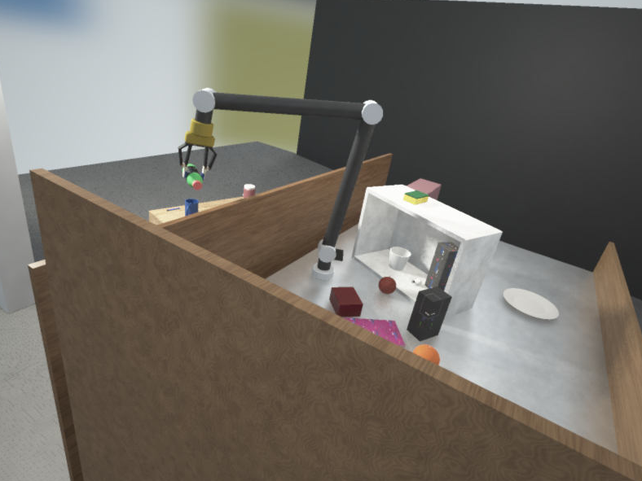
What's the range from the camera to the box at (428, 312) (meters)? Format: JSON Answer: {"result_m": 1.21}
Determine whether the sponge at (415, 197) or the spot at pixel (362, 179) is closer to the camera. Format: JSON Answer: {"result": "sponge at (415, 197)"}
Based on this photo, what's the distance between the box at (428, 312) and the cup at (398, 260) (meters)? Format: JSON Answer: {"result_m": 0.43}
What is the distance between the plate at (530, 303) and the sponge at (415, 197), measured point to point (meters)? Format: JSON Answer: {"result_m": 0.68}
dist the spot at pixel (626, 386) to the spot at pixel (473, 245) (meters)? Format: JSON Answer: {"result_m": 0.57}
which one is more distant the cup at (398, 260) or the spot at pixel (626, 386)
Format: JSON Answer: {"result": "cup at (398, 260)"}
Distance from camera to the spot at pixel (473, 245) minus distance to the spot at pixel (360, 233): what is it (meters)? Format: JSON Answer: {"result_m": -0.38}
